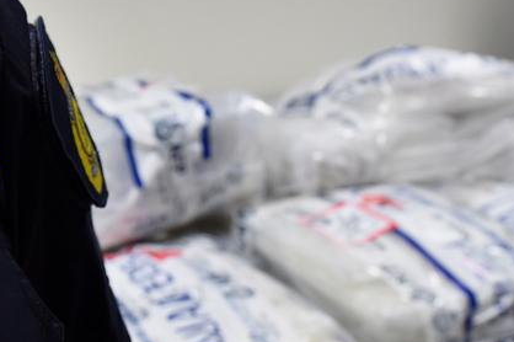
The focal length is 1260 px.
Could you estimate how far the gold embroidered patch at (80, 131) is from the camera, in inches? It's 30.3 inches away.
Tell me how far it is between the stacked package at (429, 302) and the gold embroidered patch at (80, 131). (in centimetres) Best guess: 45.7 centimetres.
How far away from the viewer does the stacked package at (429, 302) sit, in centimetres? It's about 113.7 centimetres away.
